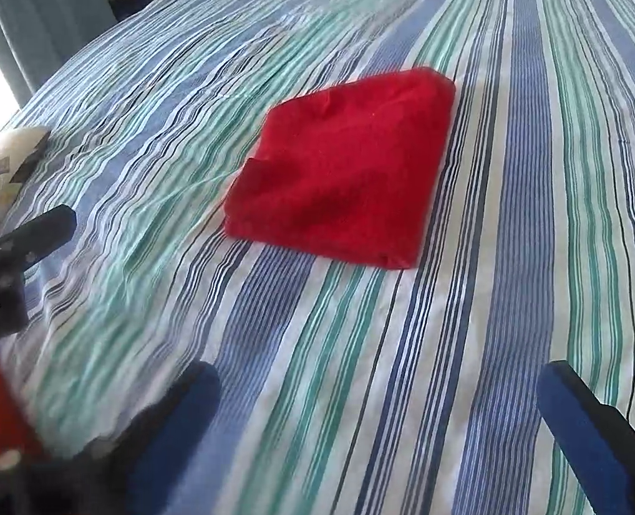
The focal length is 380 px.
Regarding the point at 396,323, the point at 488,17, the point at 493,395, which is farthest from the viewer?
the point at 488,17

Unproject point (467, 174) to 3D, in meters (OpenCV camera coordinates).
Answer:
(0.140, -0.079, 0.337)

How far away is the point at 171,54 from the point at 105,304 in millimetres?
565

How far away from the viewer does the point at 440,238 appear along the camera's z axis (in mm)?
304

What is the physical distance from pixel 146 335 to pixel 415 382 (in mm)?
229

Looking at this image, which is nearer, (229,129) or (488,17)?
(229,129)

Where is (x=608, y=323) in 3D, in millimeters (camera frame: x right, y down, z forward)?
(223, 53, 232)

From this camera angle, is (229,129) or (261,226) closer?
(261,226)

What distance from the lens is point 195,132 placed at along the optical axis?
46.9cm

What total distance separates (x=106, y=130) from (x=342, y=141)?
0.434 metres

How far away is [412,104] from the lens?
1.276ft

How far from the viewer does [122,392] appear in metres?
0.282

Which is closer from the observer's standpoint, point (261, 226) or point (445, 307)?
point (445, 307)

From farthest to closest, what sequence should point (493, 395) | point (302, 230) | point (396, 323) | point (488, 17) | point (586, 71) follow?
point (488, 17) → point (586, 71) → point (302, 230) → point (396, 323) → point (493, 395)

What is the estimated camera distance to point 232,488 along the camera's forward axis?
0.227 meters

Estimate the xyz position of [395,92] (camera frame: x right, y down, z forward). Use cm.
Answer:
(8.7, -19.3, 41.2)

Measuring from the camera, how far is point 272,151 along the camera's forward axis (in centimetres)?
38.6

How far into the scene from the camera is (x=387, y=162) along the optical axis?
33.6 cm

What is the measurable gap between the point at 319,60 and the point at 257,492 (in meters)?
0.537

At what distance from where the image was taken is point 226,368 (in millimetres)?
281

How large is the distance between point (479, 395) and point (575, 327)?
94 mm

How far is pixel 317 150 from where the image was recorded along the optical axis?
37.4cm

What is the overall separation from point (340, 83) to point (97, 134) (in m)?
0.414
